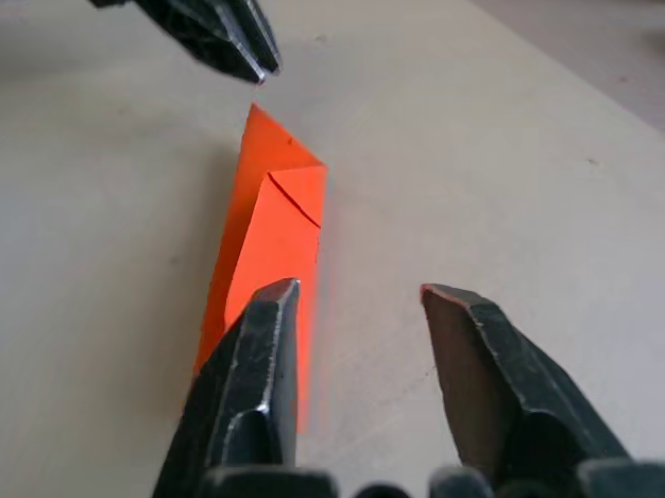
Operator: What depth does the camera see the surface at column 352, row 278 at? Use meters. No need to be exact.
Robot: 0.18m.
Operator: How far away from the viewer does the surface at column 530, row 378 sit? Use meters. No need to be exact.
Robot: 0.06m.
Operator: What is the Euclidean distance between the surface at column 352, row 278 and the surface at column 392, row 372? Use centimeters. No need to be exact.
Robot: 4cm.
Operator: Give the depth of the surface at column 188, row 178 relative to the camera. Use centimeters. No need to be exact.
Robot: 20cm.
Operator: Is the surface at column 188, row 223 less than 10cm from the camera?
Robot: No.
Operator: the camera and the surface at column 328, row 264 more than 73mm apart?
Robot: Yes.
